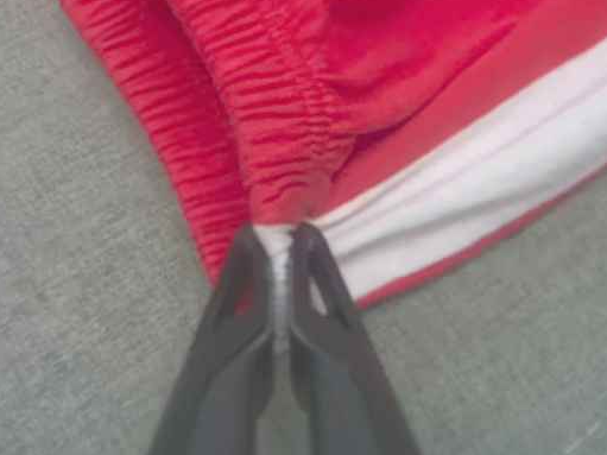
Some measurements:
Q: The point at <158, 351> is how far from the camera?
A: Approx. 0.114m
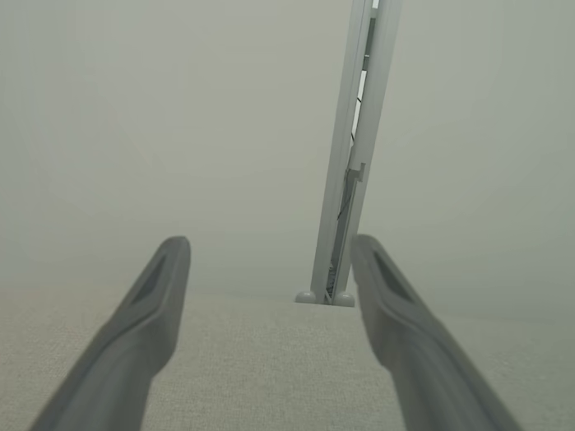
Q: The point at <153, 347> is how far from the camera?
A: Approx. 0.075m
